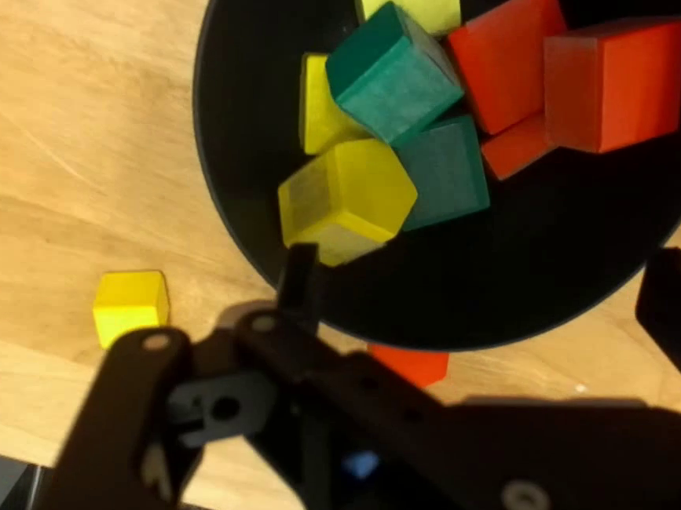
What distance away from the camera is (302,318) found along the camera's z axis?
4.83 inches

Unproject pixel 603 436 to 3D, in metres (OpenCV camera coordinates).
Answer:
(0.039, 0.027, 0.085)

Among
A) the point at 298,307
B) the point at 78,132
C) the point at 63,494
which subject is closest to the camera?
the point at 63,494

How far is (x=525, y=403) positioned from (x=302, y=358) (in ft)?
0.126

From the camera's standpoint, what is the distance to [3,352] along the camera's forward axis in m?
0.286

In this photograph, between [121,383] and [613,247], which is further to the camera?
[613,247]

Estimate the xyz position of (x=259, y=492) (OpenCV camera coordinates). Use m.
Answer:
(-0.045, 0.131, 0.319)

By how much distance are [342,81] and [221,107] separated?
4.4cm

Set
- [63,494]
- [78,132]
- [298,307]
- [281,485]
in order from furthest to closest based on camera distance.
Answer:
[281,485] → [78,132] → [298,307] → [63,494]

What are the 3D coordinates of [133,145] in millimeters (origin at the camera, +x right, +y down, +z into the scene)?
(-91, -49, 258)

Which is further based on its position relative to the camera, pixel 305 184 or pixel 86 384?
pixel 86 384

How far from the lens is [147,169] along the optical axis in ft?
0.856

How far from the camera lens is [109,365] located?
0.101 m

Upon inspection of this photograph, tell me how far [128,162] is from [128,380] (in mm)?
184

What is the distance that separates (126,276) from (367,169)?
13.0 centimetres

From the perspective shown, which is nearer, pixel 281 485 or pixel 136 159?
pixel 136 159

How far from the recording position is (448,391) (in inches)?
11.90

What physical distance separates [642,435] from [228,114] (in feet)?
0.530

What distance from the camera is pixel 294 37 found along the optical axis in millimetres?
222

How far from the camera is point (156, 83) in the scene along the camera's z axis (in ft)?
0.821

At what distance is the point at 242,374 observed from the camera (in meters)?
0.106

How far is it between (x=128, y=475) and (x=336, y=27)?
0.198m

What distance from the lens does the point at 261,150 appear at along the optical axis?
0.731ft
